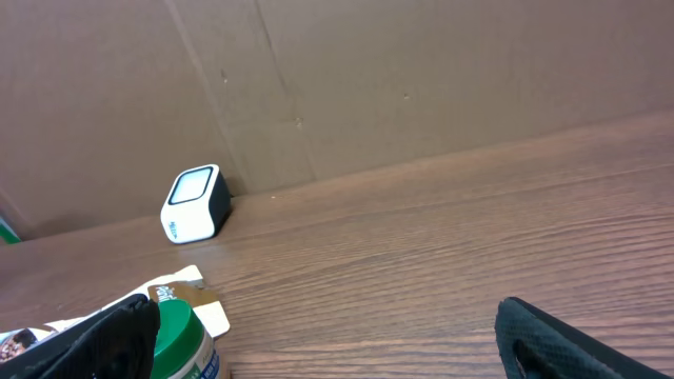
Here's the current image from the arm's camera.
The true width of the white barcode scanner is 0.12 meters.
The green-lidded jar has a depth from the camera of 0.25 meters.
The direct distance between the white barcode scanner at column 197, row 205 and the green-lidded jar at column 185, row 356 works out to 0.33 meters.
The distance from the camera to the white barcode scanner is 0.55 meters.
